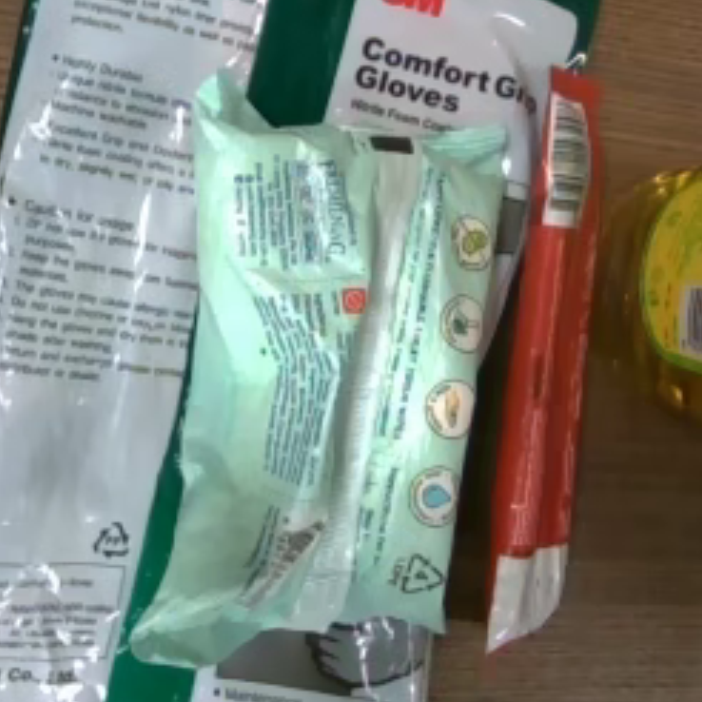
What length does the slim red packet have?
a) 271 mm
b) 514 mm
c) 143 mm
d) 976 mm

c

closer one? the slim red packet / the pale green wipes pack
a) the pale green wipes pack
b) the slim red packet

a

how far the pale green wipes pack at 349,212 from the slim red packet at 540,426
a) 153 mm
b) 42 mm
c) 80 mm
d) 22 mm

c

